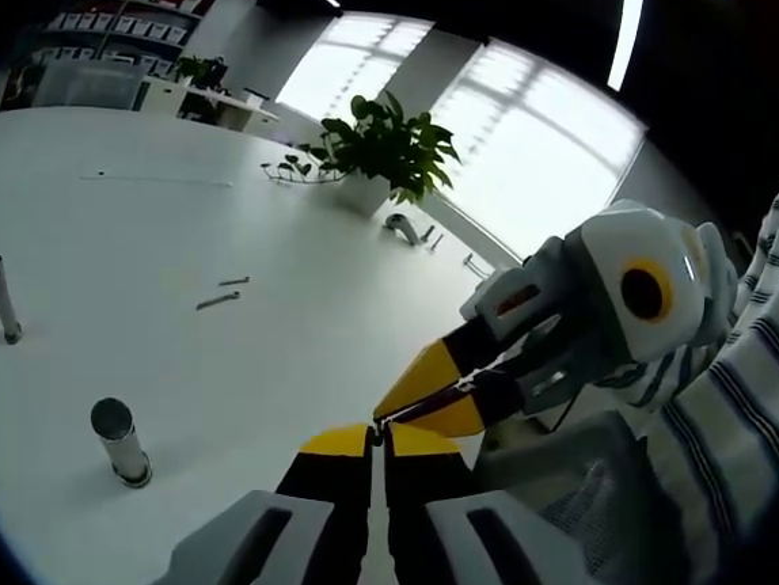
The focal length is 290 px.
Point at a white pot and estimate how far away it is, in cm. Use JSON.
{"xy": [361, 196], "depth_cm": 75.9}
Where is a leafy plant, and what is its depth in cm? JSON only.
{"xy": [395, 148], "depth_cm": 69.4}
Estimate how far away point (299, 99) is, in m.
3.039
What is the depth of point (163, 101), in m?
1.557
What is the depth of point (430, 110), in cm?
221.9
